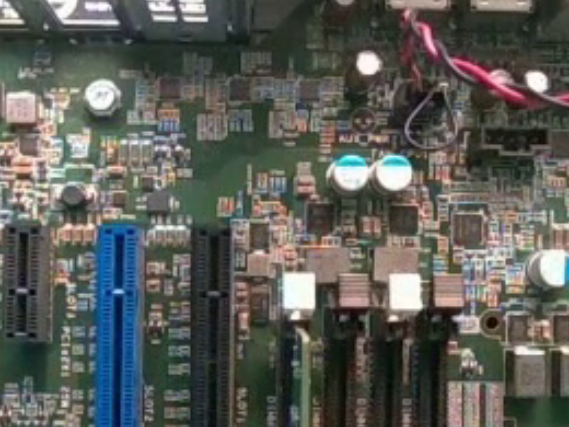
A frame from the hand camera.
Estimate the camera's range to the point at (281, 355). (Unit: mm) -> 192mm
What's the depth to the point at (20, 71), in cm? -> 20cm
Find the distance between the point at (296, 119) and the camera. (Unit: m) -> 0.20m
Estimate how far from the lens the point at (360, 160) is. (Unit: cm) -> 19cm
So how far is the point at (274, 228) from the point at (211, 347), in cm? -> 3cm
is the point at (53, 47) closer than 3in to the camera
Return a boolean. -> false
